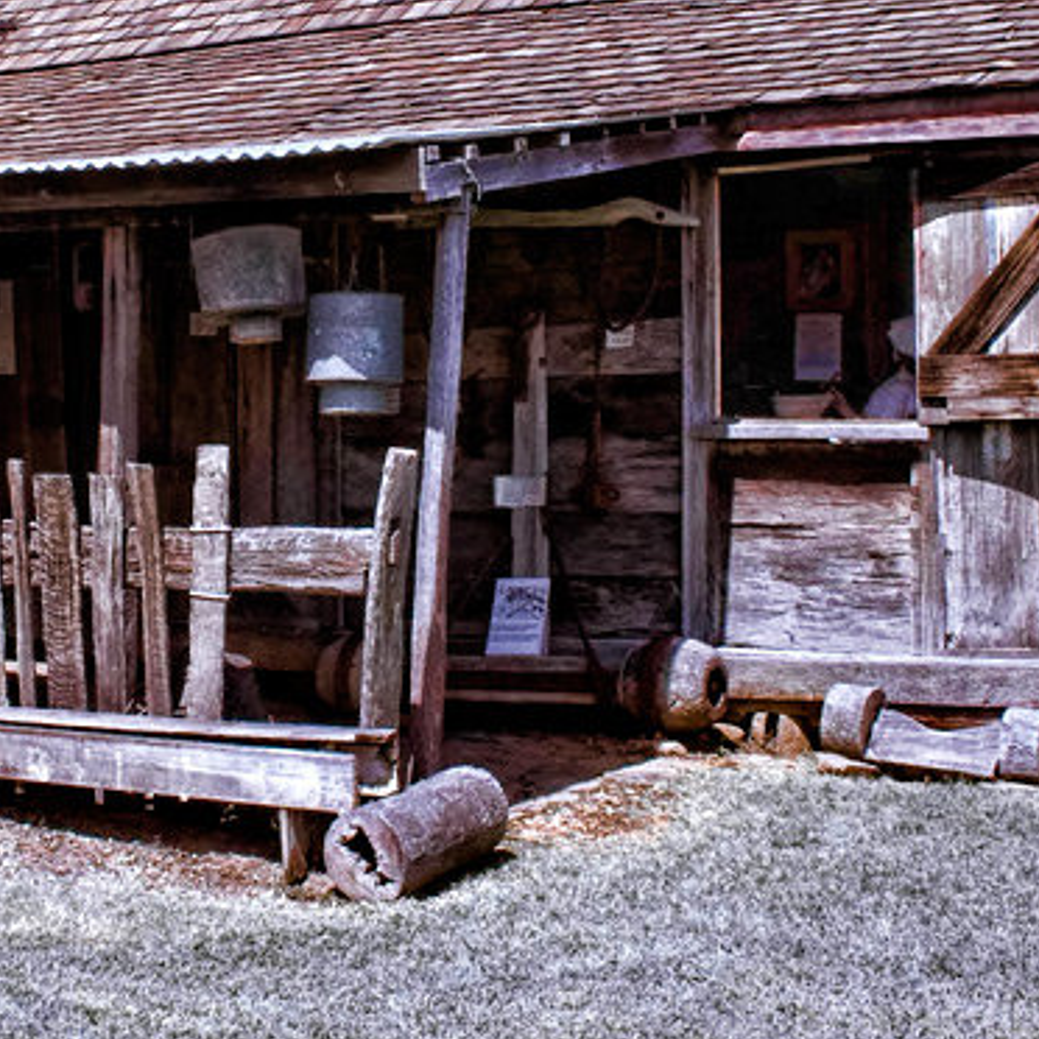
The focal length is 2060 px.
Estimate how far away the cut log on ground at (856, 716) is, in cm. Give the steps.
Edge pixels: (859, 684), (839, 755)
True span ≈ 29.7 cm
Span in pixels = √((859 - 839)² + (755 - 684)²) = 74 px
Distance from the camera = focal length × true span / span in pixels = 2060 × 29.7 / 74 = 826.8 cm
